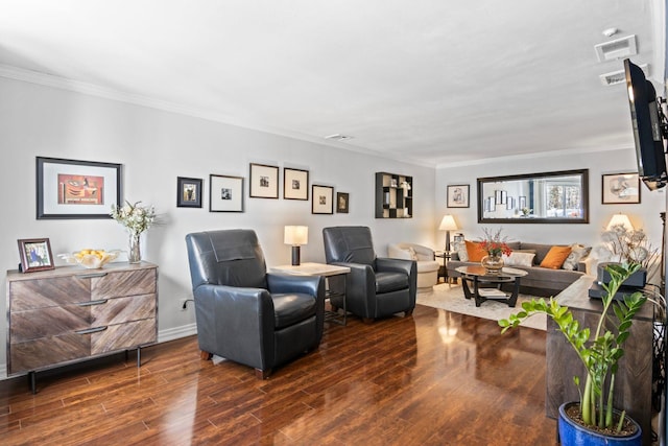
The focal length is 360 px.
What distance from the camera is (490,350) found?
3.36 meters

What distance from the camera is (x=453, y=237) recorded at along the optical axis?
7.24m

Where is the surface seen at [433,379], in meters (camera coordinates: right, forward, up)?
(0.76, 2.76, -1.19)

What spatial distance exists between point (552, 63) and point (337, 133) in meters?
2.67

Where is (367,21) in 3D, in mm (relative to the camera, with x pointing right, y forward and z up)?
(196, 2096, 1162)

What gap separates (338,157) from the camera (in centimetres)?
543

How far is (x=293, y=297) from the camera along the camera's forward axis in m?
3.19

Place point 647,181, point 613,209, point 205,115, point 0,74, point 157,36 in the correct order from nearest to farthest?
point 647,181, point 157,36, point 0,74, point 205,115, point 613,209

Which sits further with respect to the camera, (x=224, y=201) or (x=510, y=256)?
(x=510, y=256)

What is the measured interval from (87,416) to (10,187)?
1846mm

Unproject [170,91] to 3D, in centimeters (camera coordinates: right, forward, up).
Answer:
(-148, 329, 119)

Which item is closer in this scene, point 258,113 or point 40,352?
point 40,352

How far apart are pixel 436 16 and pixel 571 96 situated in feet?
6.81

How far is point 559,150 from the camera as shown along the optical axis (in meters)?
5.93

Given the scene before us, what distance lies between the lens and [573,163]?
584 cm

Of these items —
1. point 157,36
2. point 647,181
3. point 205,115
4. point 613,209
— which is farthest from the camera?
point 613,209

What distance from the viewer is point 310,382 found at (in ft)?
8.85

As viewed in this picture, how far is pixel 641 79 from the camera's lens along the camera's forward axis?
5.46 feet

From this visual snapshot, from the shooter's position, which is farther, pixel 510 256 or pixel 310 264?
pixel 510 256

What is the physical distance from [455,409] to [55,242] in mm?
3318

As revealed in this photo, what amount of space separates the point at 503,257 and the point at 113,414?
18.2 feet

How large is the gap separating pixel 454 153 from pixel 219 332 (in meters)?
4.88

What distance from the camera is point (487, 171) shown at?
6797 mm
